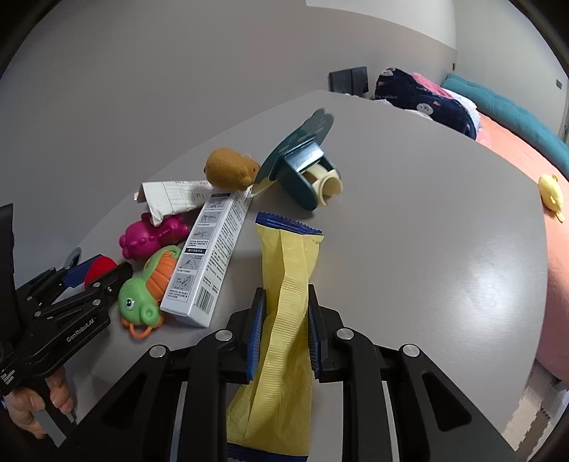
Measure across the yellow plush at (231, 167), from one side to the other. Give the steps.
True span ≈ 3.2 cm
Edges: (222, 189), (238, 152)
Span in the image = sqrt((238 - 222)^2 + (189 - 152)^2) = 40 px
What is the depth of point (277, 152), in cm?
14.7
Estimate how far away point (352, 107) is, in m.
0.327
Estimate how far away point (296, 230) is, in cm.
14.5
